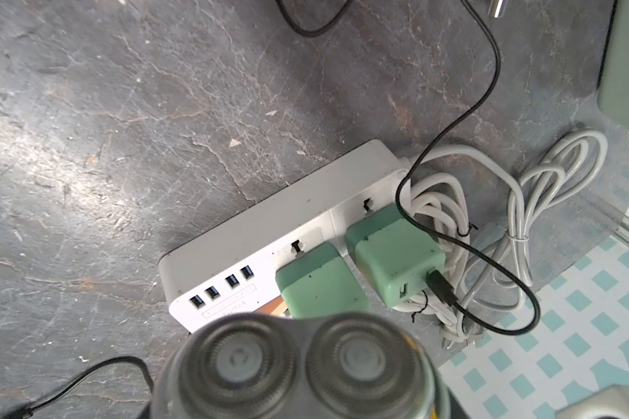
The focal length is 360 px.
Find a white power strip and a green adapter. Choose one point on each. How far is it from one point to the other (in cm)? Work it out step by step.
White power strip: pixel (218, 271), depth ≈ 19.6 cm
Green adapter: pixel (396, 254), depth ≈ 20.2 cm
Difference across the image ≈ 10.0 cm
Depth difference = 20.2 − 19.6 = 0.6 cm
Total distance = √(difference across the image² + depth difference²) = √(10.0² + 0.6²) = 10.0 cm
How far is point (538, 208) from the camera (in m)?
0.378
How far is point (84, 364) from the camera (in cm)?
23.4
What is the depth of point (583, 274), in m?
0.702
